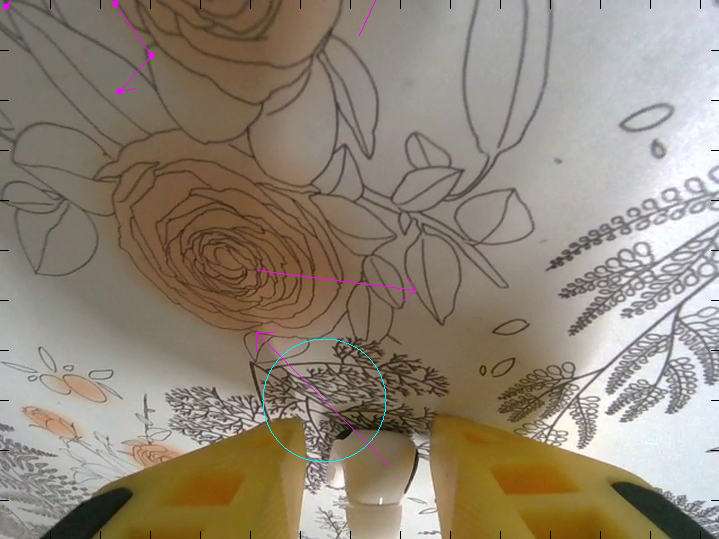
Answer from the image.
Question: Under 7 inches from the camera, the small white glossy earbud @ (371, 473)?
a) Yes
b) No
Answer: a)

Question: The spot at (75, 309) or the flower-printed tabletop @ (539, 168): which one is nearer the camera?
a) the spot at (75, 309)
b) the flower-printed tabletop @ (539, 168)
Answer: b)

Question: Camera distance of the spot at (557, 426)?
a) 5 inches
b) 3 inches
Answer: b)

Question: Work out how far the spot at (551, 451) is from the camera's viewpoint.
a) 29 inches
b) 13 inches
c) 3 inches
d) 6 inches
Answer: c)

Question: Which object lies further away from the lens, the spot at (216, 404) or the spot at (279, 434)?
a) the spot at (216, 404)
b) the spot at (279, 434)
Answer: a)

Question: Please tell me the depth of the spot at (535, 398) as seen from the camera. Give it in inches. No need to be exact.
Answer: 3 inches

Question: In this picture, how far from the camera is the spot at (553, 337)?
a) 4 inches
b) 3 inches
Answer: b)

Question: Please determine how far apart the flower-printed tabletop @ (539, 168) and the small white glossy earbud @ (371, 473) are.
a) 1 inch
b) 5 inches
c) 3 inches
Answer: c)

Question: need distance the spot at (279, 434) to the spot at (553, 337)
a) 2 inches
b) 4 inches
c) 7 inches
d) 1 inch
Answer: a)

